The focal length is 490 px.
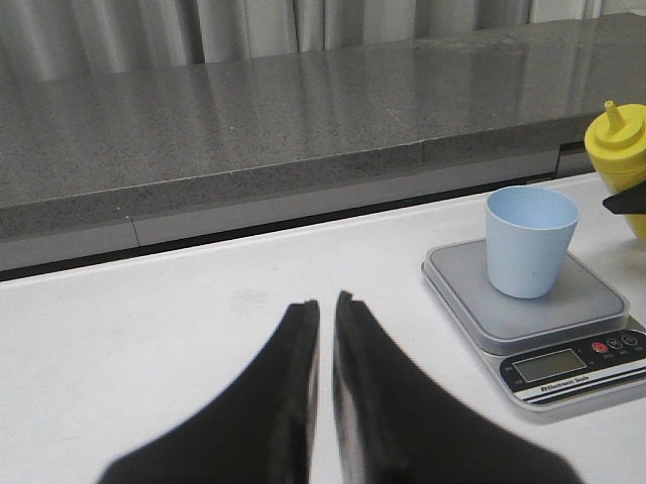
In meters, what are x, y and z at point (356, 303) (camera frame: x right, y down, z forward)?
(0.007, 0.019, 0.112)

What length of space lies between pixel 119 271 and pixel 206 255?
102 millimetres

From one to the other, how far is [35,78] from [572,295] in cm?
110.5

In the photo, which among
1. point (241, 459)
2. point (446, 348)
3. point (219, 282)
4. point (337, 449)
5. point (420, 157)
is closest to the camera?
point (241, 459)

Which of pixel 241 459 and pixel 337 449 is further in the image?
pixel 337 449

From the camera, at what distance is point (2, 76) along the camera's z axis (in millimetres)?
1064

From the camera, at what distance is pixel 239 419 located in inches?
2.56

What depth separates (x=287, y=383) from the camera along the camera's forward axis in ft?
0.25

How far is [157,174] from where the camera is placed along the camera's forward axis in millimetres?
603

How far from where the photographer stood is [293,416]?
7.1 centimetres

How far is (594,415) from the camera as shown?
38.5 cm

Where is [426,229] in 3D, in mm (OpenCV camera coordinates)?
(131, 12, 633)

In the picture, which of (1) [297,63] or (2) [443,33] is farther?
(2) [443,33]

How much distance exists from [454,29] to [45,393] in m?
1.19

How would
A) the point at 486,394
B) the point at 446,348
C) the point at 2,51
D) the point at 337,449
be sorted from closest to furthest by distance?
the point at 337,449
the point at 486,394
the point at 446,348
the point at 2,51

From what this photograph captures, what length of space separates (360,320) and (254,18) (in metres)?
1.13

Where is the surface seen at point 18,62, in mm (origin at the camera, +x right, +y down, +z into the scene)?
(-646, -334, 1056)

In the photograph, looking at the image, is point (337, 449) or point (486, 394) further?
point (486, 394)

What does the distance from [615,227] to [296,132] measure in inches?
16.73

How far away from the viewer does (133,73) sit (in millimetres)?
1081

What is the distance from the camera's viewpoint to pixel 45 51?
1039 millimetres

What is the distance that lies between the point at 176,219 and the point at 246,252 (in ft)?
0.32

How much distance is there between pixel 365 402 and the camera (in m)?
0.07
